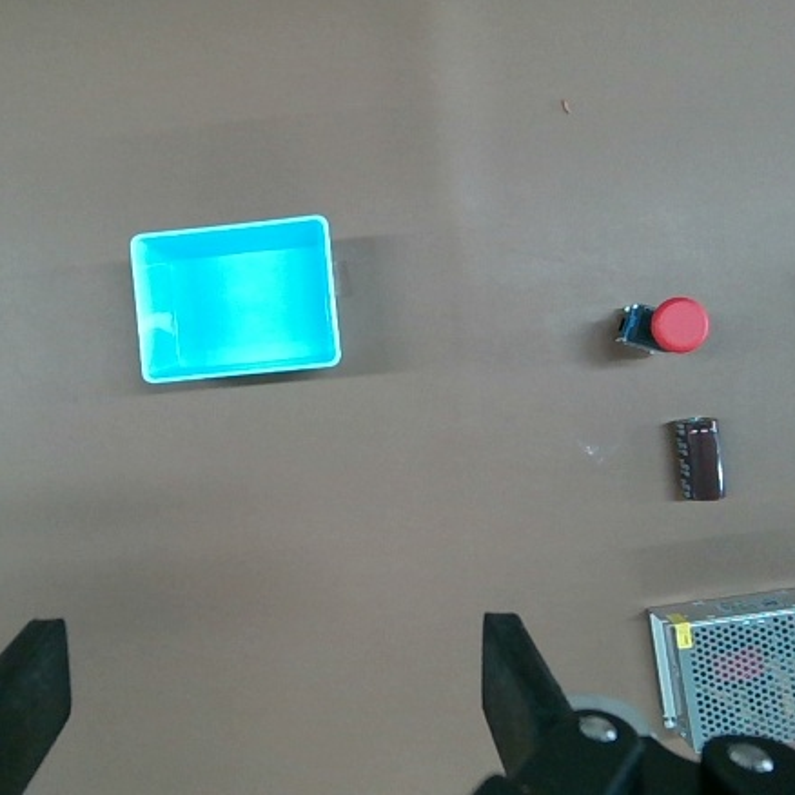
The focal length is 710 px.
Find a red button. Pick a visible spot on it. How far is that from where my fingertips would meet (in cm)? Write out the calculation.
Where the fingertips would meet: at (279, 633), depth ≈ 16.4 cm
Red button: at (677, 318), depth ≈ 47.9 cm
Ahead = object depth - fingertip depth = 47.9 - 16.4 = 31.5 cm
Right of the fingertips ≈ 25.3 cm
Down from the fingertips ≈ -9.6 cm
Distance = sqrt(ahead^2 + right^2 + down^2) = sqrt(31.5^2 + 25.3^2 + (-9.6)^2) = 41.5 cm
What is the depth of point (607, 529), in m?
0.56
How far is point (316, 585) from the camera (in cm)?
57.3
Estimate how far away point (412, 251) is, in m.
0.57
